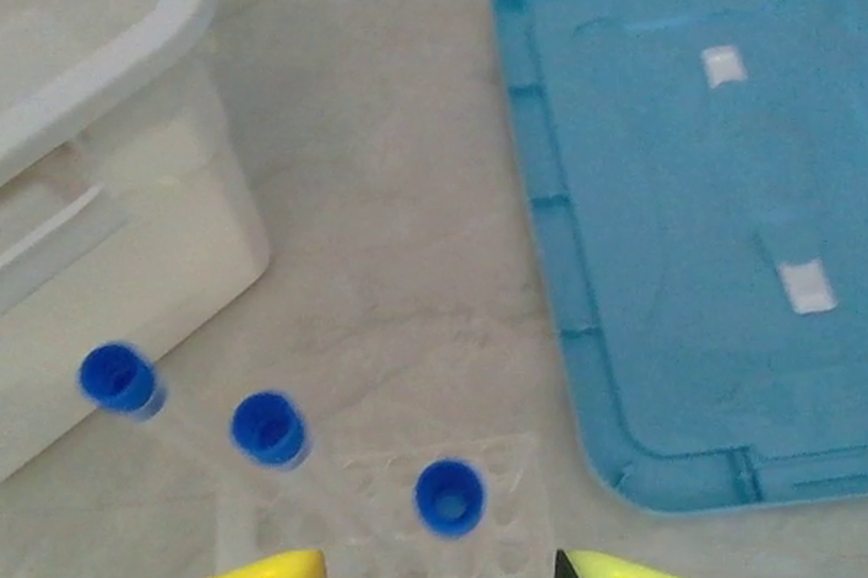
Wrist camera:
[request] Packing a shelf left to right in the order shown in the photo, does the blue cap near [448, 488] go in after or before the blue lid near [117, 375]?
[reply] After.
[request] Sliding the blue lid straight sideways in the image until it meets the blue cap near [448, 488], which direction would it travel: right or left?
[reply] Right.
[request] If the robot must leave behind whichever item appears nearer the top of the photo, which of the blue cap near [448, 488] or the blue lid does it take?
[reply] The blue cap.
